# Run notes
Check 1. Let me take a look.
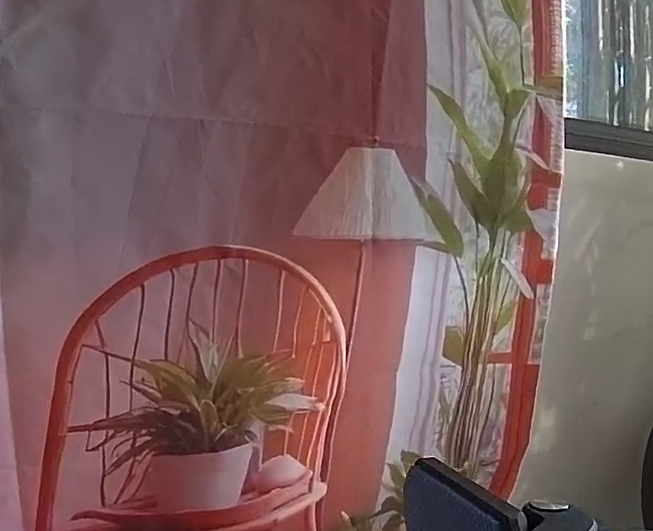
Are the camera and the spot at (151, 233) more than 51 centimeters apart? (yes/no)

Yes.

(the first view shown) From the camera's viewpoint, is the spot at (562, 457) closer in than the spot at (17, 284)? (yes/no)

No.

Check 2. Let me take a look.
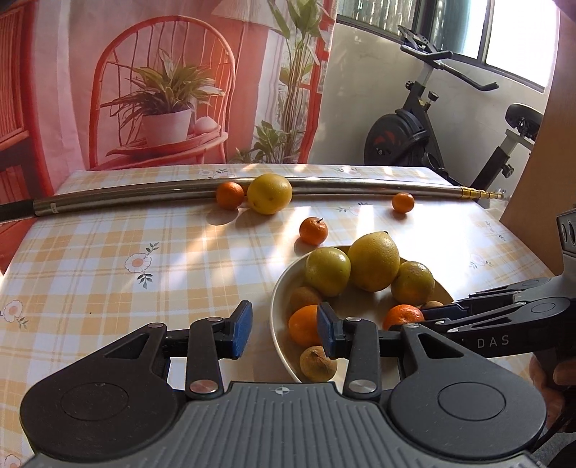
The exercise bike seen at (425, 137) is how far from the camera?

107.4 centimeters.

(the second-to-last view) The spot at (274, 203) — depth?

81.3 centimeters.

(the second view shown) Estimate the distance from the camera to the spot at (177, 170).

44.9 centimeters.

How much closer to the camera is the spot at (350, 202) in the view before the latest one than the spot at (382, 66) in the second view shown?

39.2 centimeters.

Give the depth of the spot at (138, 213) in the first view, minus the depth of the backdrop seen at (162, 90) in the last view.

20.1 centimeters.

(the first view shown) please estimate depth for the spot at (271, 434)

87.5 centimeters.

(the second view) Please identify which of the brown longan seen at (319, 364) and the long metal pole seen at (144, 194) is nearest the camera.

The brown longan.

